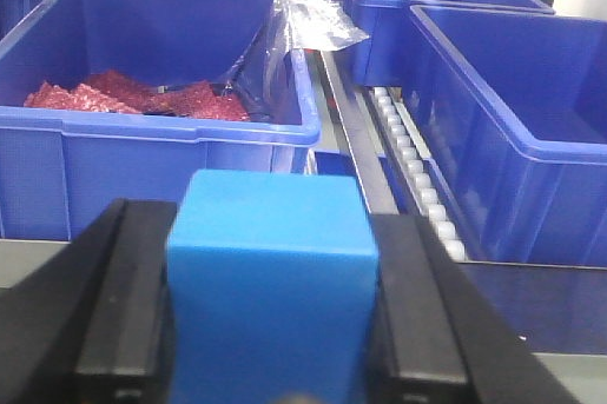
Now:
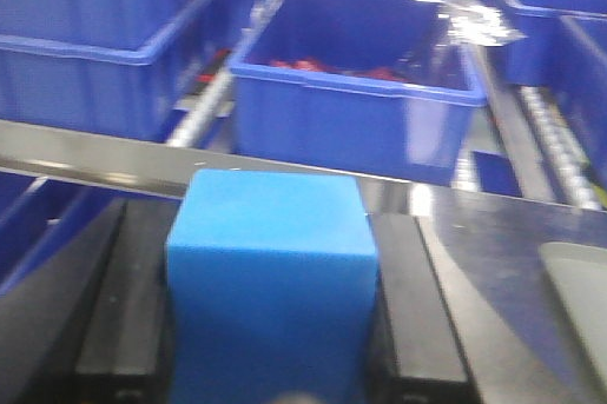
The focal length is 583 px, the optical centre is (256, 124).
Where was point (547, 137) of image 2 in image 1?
[401, 152]
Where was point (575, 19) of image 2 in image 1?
[425, 9]
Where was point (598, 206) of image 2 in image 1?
[465, 251]
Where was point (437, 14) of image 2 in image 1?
[273, 9]
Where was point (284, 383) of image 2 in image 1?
moved
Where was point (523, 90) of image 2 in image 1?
[374, 91]
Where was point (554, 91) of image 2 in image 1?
[406, 91]
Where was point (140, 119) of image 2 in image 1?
out of view
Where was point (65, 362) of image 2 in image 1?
on the gripper
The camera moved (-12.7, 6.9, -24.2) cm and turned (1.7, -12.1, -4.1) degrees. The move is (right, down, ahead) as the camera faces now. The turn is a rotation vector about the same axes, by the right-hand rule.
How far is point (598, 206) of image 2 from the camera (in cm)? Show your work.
Same point in image 1: (465, 251)
Lens distortion: small
With the camera's turn undone = (465, 251) rotated by (-1.7, 12.1, 4.1) degrees = (608, 305)
Disparity in y = 305 - 206 = 99 px
Pixels from centre = 305 - 124 = 181 px
Depth = (focal length · move down - pixels from centre · move ahead) / disparity = (583 · 6.9 - 181 · (-24.2)) / 99 = (4022.7 - (-4380.2)) / 99 = 8402.9 / 99 = 84.9 cm
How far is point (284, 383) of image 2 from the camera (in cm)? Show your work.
Same point in image 1: it moved, so can't triangulate
Depth by eye ≈ 10.6 cm
